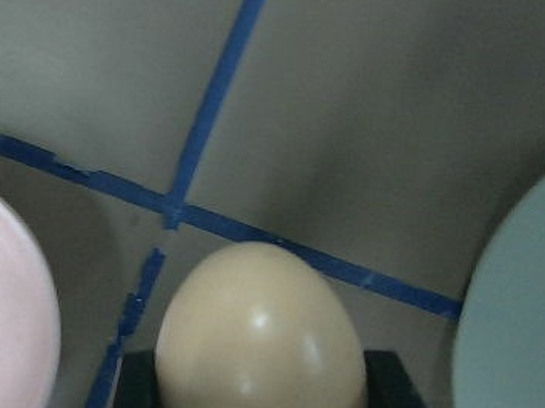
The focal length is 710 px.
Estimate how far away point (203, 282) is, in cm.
14.7
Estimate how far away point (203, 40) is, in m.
0.345
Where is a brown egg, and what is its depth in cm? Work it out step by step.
Pixel: (261, 370)
Opposite edges: (157, 375), (363, 375)
Size in the image = 363 − 157 = 206 px
Actual size ≈ 4.1 cm
Distance from the camera = focal length × actual size ÷ size in the image = 710 × 4.1 ÷ 206 = 14.1 cm
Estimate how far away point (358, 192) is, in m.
0.353
